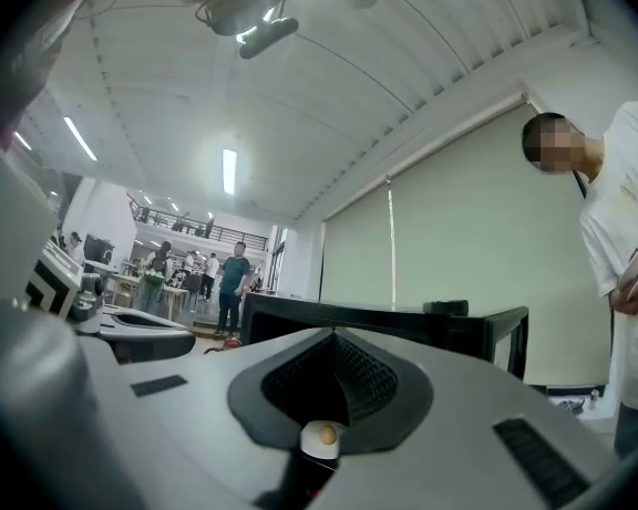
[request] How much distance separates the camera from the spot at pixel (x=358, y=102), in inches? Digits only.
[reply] 49.9
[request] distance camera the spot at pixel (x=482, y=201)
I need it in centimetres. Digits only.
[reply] 90.9
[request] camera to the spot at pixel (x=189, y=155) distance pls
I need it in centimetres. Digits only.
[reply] 203.0
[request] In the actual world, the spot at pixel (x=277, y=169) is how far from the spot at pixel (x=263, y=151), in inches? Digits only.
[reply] 16.1
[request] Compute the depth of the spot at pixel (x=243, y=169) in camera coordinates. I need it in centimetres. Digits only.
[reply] 241.5
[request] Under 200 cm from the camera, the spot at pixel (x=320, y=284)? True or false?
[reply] false
